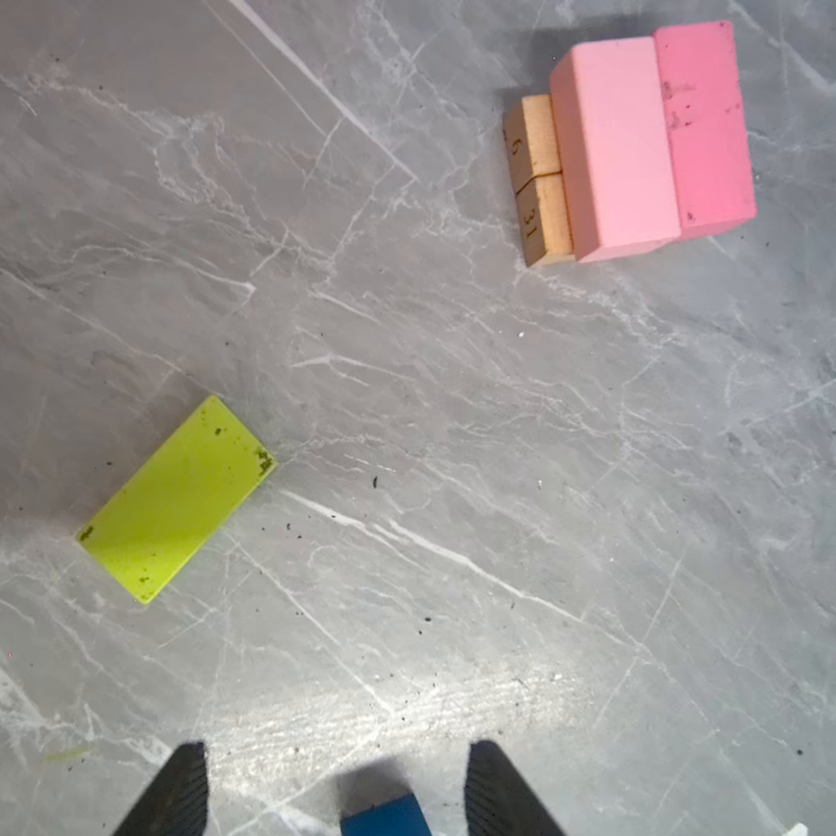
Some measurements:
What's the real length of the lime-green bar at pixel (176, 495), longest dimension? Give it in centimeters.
Around 6 centimeters, longest side.
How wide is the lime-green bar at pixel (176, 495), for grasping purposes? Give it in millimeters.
Probably around 30 millimeters.
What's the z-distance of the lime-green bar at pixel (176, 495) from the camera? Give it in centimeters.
Looks like 17 centimeters.
